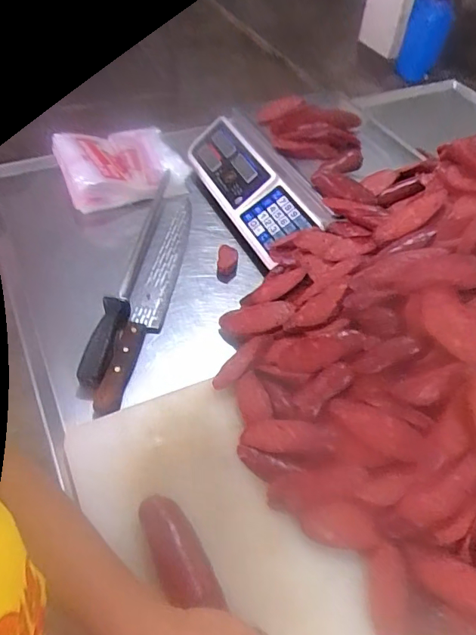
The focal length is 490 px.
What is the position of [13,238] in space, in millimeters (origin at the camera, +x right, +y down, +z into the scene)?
(-338, -119, 735)

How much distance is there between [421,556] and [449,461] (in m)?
0.085

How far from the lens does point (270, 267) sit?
69.8 centimetres

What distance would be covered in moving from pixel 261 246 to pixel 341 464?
344 mm

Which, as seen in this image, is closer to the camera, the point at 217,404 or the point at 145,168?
the point at 217,404

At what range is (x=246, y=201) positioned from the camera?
74.7 cm

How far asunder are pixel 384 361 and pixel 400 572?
19.7 centimetres

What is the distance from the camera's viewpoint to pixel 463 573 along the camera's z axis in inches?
16.06

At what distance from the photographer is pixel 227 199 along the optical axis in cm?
75.7

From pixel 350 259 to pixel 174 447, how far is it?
30.4cm

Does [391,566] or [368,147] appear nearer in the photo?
[391,566]

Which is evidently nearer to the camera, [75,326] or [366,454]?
[366,454]

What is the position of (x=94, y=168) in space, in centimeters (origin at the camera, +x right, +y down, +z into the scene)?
(-22.5, -23.4, 76.7)

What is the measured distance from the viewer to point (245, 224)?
29.13 inches

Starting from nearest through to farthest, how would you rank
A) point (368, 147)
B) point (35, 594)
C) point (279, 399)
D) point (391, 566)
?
point (35, 594), point (391, 566), point (279, 399), point (368, 147)

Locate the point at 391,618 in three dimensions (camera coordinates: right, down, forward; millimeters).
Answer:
(131, 257, 417)

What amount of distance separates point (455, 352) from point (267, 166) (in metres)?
0.402

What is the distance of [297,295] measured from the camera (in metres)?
0.618

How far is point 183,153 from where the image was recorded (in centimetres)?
81.6

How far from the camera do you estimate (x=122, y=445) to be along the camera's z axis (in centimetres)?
50.9

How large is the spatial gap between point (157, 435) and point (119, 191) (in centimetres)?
40.9

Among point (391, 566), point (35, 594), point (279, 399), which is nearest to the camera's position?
point (35, 594)

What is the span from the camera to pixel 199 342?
0.627 meters
